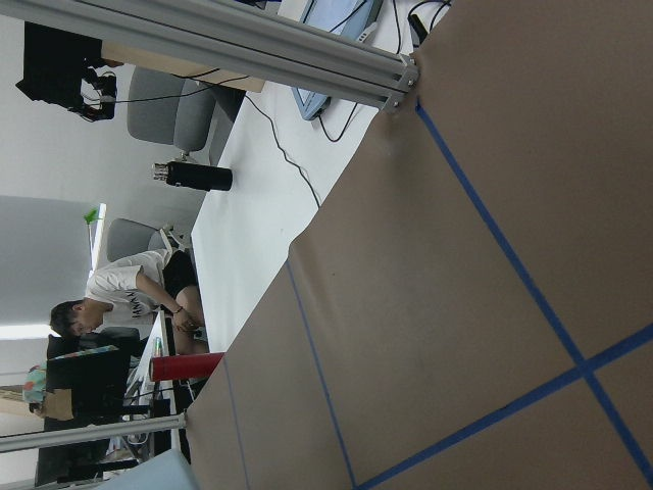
lens-to-spot at (469,72) distance (millimeters):
508
range the spot at (469,72) to the spot at (158,376) (millimeters):
1080
farther of the spot at (172,119) and the spot at (424,108):
spot at (172,119)
